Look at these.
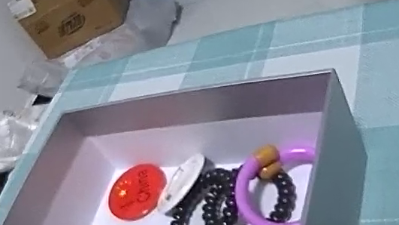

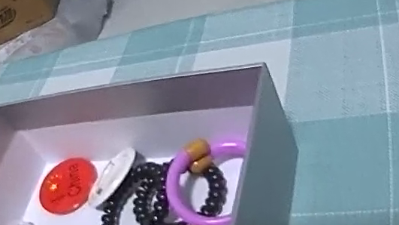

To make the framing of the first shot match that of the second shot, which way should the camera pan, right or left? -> Right
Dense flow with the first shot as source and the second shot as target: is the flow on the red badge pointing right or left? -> Left
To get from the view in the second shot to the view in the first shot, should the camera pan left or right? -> Left
